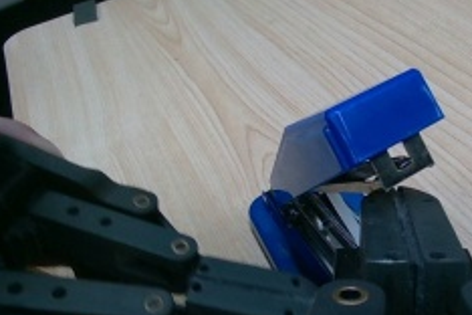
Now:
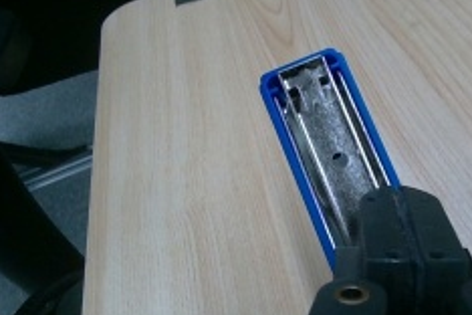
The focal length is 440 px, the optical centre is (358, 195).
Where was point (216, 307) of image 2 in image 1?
hidden
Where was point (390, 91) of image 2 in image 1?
[257, 60]
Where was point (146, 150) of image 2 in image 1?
[66, 119]
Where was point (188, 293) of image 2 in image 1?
hidden
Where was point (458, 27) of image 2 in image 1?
[302, 20]
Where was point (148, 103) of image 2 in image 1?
[62, 91]
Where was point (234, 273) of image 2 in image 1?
[153, 173]
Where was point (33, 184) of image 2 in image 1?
out of view
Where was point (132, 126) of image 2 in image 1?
[49, 106]
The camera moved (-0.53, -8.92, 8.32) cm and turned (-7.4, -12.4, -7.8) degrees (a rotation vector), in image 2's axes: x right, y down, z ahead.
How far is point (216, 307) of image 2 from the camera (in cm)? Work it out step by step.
Match in image 1: hidden, so can't triangulate
Depth ≈ 17.2 cm
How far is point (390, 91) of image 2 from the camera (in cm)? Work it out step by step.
Match in image 1: (257, 60)
Lens distortion: small
Without the rotation = (257, 60) rotated by (7.4, 12.4, 7.8) degrees = (375, -8)
Shift in y = -8 - 91 = -99 px
Pixels from centre = -8 - 195 = -203 px
Depth = (focal length × move down - pixels from centre × move ahead) / shift = (440 × (-8.92) - (-203) × 8.32) / (-99) = (-3924.8 - (-1688.96)) / (-99) = -2235.84 / (-99) = 22.6 cm
